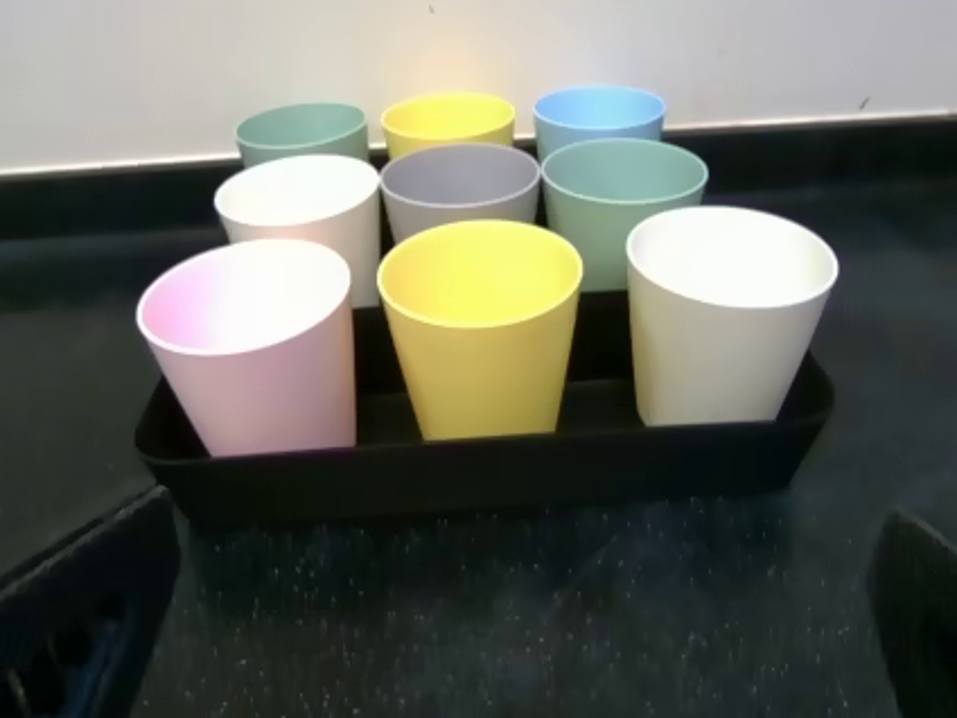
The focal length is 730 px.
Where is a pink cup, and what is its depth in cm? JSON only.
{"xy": [242, 314], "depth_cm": 30.5}
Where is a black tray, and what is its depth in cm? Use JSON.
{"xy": [608, 459], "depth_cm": 28.0}
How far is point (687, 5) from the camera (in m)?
0.47
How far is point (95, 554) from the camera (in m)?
0.08
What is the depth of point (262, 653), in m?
0.24
